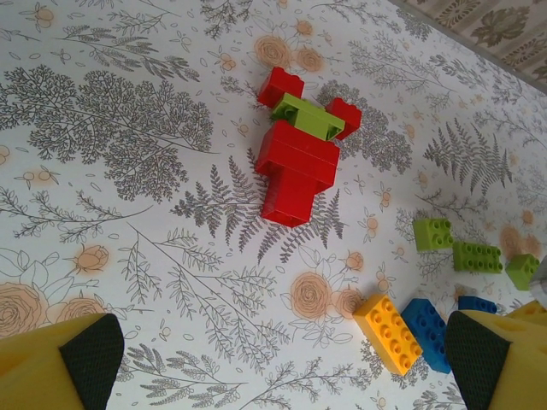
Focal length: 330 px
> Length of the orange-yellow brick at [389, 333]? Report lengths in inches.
approximately 3 inches
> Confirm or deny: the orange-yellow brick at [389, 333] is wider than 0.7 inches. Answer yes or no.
yes
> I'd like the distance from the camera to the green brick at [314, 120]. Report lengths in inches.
approximately 12 inches
